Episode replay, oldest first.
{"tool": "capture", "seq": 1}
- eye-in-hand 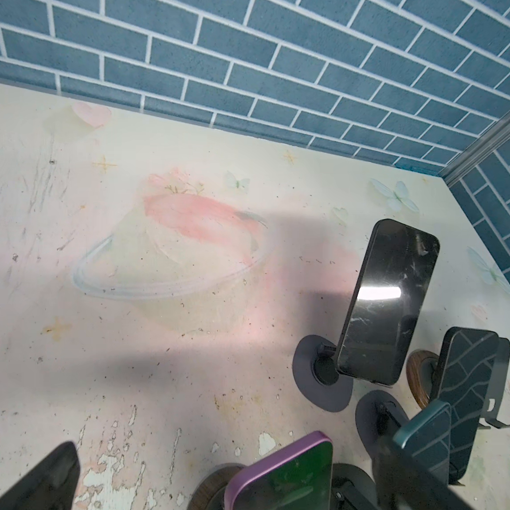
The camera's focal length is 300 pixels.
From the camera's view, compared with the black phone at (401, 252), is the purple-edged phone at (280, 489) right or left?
left
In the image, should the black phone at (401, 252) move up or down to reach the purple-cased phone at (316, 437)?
down
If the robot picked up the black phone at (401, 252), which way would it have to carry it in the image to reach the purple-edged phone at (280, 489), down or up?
down
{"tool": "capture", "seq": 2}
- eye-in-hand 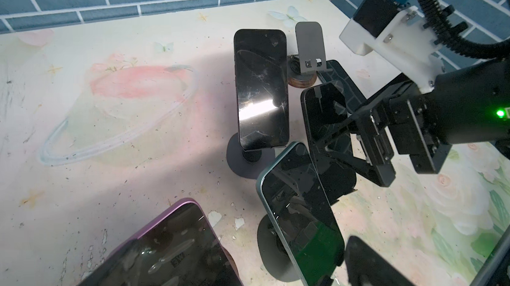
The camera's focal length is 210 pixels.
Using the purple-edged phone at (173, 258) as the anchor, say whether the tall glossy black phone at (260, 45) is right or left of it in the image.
right
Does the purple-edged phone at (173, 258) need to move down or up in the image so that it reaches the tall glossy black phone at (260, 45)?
up
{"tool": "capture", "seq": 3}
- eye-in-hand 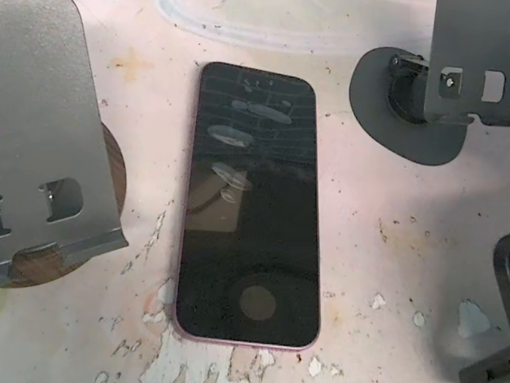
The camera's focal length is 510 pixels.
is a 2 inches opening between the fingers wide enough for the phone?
no
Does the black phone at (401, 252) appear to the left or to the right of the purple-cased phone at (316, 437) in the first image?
right
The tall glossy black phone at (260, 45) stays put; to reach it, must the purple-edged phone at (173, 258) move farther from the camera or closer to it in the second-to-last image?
farther
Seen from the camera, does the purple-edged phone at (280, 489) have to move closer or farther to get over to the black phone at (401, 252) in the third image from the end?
farther
